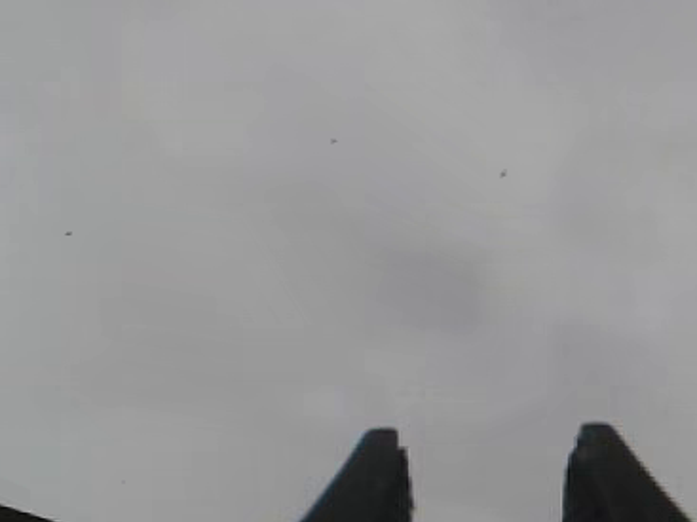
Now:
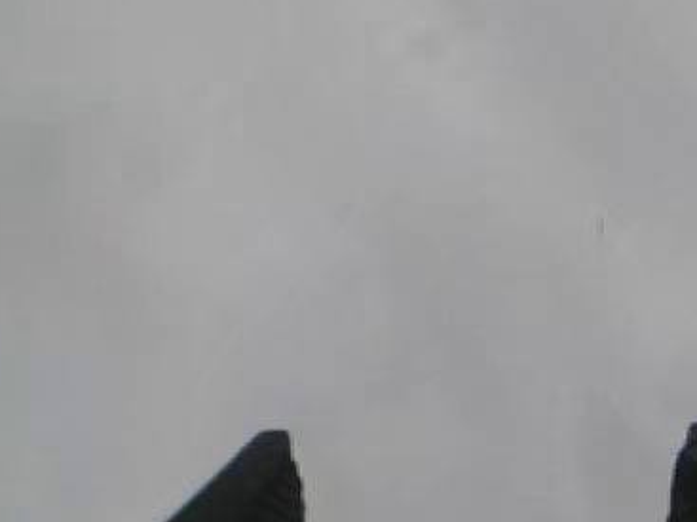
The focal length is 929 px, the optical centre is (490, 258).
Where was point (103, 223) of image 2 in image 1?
out of view
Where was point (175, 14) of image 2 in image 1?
out of view
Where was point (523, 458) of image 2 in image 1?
[456, 242]
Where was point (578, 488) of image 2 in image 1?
[530, 284]
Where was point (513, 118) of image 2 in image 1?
out of view
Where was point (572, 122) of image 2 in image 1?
out of view
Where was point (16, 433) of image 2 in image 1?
out of view
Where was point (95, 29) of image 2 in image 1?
out of view
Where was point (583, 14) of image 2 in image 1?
out of view
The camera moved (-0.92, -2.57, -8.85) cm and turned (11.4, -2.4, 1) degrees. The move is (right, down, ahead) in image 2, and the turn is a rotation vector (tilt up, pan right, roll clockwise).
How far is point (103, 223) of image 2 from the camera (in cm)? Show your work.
Same point in image 1: out of view, so can't triangulate
Estimated depth ≈ 29.9 cm
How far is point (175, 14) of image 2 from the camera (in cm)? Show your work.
Same point in image 1: out of view, so can't triangulate
Estimated depth ≈ 28.2 cm
